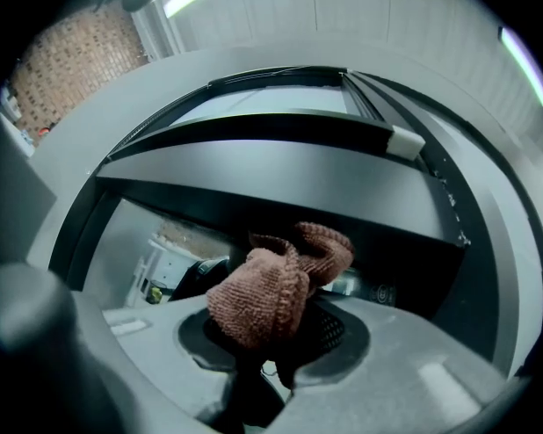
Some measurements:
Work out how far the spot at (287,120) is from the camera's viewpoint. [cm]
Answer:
11
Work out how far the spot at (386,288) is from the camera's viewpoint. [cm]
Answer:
9
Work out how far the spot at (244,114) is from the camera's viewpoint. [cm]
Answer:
11
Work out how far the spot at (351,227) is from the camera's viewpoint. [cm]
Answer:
6
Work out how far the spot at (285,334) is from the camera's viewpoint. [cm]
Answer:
6
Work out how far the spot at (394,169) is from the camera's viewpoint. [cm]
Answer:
7
